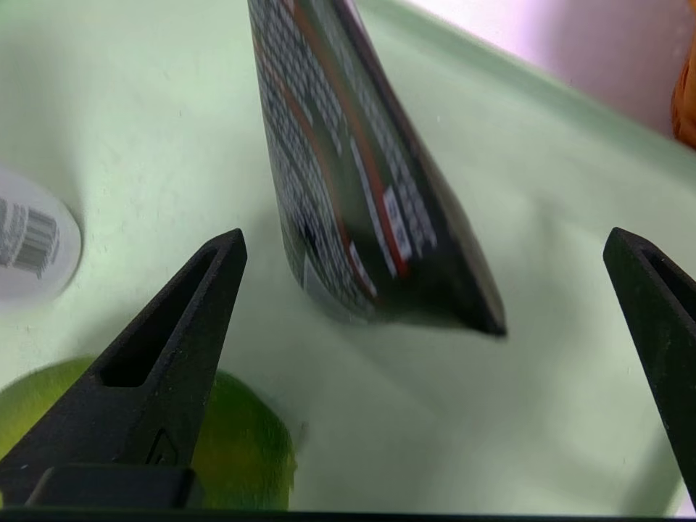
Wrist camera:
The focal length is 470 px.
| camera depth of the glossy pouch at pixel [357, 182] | 0.063 meters. |
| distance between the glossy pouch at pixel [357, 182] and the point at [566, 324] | 0.125 meters. |
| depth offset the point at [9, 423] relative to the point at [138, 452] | 0.042 meters. |
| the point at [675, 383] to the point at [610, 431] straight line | 0.079 meters. |
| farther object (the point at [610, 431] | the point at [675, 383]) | The point at [610, 431]. |
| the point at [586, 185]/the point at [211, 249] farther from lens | The point at [586, 185]. |
